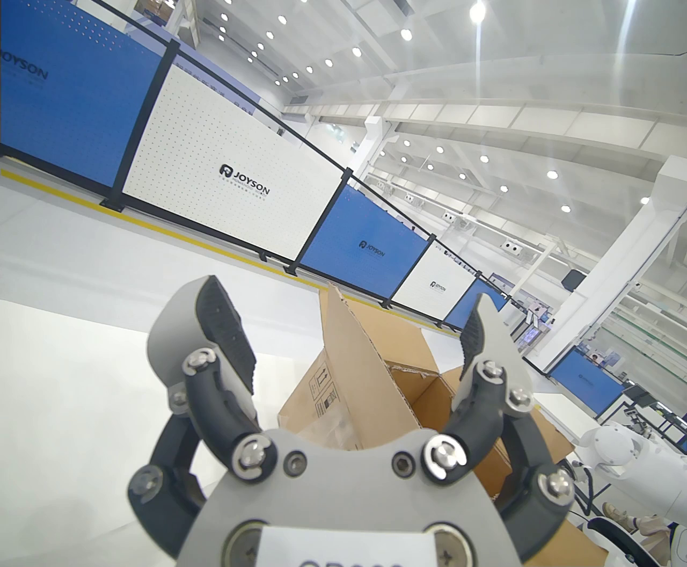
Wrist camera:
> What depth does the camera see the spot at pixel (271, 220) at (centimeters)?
235.9 centimeters.
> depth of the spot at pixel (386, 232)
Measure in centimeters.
296.9 centimeters.
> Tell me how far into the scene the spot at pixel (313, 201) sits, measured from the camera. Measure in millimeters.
2423 millimeters.
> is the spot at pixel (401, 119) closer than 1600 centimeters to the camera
Yes.
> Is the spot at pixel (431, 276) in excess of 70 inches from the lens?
Yes.
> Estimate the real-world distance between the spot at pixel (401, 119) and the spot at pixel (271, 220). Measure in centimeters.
746.4 centimeters.
